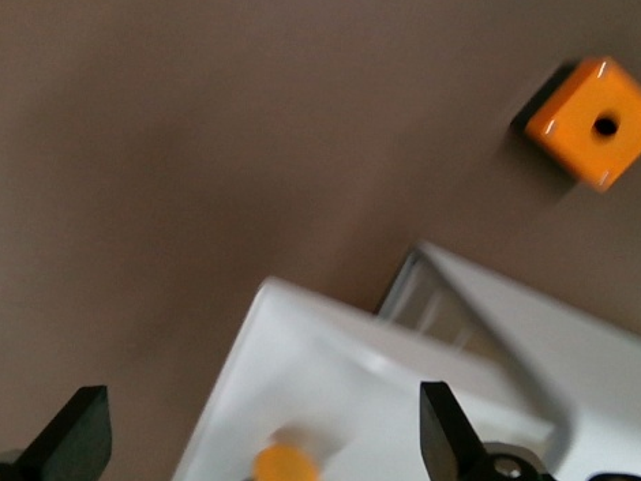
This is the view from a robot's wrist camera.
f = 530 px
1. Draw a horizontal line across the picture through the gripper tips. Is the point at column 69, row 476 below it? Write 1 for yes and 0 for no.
1
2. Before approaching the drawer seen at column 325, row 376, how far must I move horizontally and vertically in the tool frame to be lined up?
right 25 millimeters; down 48 millimeters
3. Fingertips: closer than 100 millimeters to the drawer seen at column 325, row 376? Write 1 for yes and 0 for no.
0
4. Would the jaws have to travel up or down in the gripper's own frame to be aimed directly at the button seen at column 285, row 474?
down
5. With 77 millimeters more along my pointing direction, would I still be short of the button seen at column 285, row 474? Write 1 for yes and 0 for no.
1
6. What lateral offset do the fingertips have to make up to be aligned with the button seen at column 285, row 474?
right 4 millimeters
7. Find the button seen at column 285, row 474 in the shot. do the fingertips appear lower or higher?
higher
